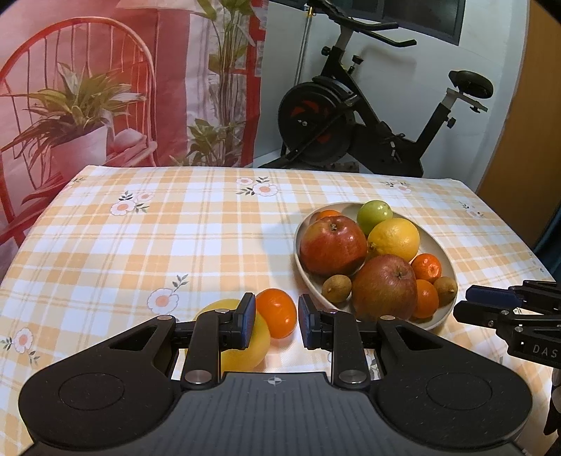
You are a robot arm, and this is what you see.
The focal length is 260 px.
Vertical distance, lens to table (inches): 7.9
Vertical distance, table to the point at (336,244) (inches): 2.0
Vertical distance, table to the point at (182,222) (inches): 0.0
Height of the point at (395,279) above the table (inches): 2.2
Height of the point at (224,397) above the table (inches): 5.4
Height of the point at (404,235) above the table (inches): 2.1
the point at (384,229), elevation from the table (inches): 2.0
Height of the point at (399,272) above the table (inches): 2.2
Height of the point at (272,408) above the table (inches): 5.5
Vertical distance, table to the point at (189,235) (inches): 0.0
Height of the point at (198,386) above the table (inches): 5.3
